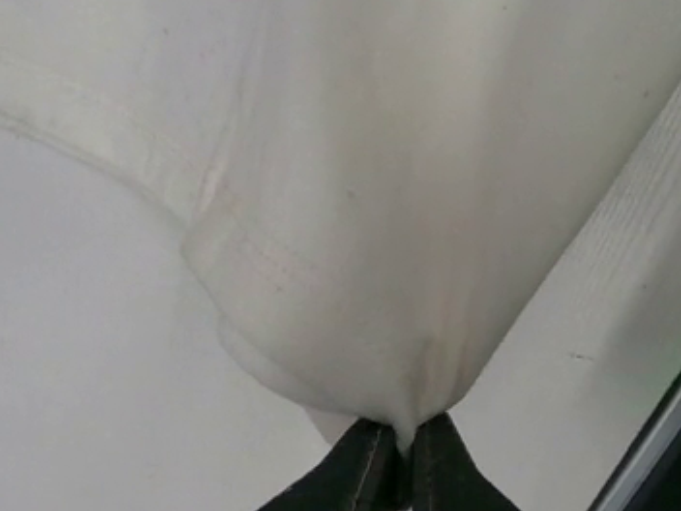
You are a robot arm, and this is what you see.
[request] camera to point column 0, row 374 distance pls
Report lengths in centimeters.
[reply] About 31.6 cm.
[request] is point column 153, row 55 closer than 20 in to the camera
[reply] Yes
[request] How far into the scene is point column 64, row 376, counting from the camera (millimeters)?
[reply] 310 mm.
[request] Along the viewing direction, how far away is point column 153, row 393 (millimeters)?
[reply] Somewhere near 304 mm.
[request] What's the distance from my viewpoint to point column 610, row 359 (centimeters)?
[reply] About 25.5 cm.
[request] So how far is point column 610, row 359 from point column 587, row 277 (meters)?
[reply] Straight line: 0.033 m.
